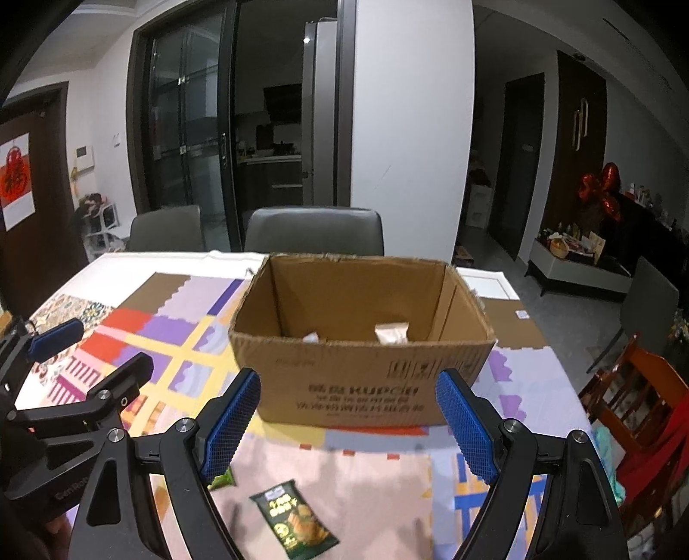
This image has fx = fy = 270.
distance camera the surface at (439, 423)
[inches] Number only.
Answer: 11.2
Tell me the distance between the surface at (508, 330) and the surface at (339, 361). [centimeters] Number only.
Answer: 39.1
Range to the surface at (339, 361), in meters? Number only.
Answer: 0.212
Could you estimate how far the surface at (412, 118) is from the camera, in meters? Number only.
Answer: 1.048
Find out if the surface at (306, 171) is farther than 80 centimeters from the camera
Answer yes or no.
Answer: Yes
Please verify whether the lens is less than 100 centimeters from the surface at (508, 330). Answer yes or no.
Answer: Yes
